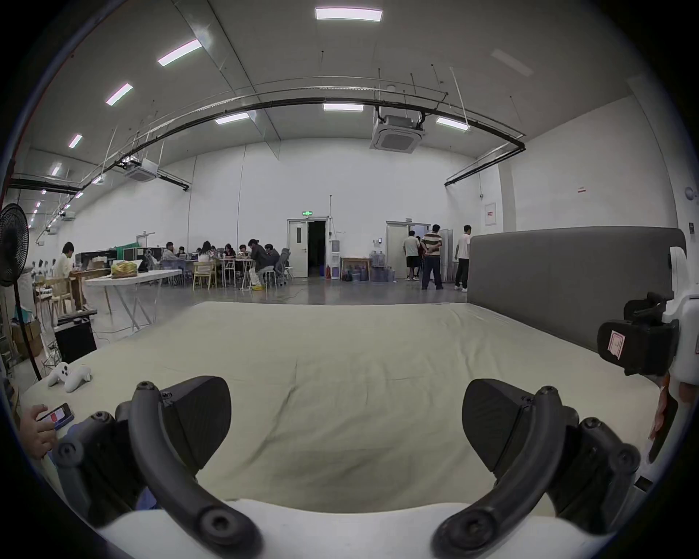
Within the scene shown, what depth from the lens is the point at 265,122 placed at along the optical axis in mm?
4928

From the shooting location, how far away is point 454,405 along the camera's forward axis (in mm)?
377

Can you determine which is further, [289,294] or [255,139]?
[255,139]

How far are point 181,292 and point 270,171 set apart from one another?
530.8cm

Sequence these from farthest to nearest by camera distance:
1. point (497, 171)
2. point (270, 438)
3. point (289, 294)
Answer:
1. point (497, 171)
2. point (289, 294)
3. point (270, 438)

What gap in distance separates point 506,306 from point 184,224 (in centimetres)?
984.9

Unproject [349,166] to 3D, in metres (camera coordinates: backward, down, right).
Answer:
(-6.950, -4.225, -0.015)

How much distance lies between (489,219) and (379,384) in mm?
9050

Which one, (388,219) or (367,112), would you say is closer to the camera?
(367,112)

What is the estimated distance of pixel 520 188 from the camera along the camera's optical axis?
223.76 inches

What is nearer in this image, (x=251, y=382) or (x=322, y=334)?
(x=251, y=382)

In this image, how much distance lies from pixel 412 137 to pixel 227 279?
5.831 metres

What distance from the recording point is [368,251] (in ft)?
24.394

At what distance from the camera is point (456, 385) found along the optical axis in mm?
452

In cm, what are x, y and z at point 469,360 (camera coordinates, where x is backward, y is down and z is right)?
(-57.7, 26.4, 39.3)

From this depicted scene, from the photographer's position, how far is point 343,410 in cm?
39.2

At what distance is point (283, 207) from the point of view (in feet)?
22.907

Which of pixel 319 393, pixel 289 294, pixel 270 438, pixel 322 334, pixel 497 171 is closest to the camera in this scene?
pixel 270 438

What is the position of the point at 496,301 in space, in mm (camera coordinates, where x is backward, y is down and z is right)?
(-1099, 136, 935)

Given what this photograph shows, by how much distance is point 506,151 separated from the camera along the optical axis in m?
5.319

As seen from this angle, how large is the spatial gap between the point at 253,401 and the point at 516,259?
1336 millimetres

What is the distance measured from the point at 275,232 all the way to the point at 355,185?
11.100 feet

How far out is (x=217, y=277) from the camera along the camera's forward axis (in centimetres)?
506.3
